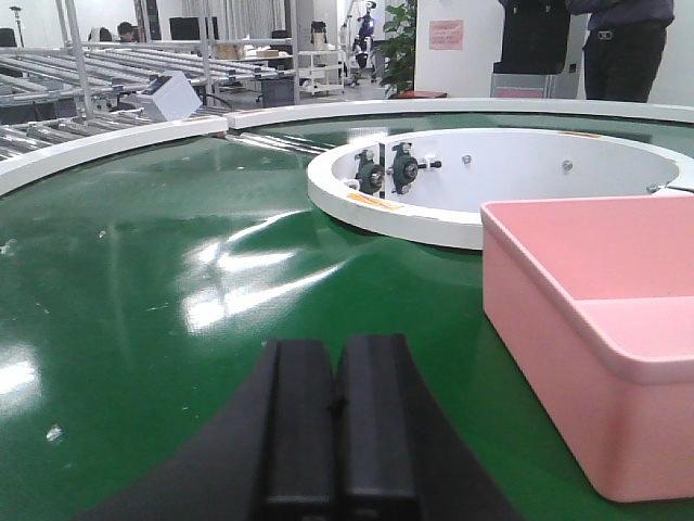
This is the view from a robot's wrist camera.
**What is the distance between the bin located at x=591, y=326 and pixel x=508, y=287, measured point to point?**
about 12.9 cm

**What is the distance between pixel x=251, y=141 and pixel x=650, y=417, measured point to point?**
about 108.0 cm

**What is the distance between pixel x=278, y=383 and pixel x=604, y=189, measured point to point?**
about 102.9 cm

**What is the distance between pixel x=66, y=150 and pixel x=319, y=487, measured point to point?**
about 110.4 cm

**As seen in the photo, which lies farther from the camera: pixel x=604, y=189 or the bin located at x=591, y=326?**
pixel x=604, y=189

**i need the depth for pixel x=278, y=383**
about 10.4 cm

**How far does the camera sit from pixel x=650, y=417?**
about 26.7 cm

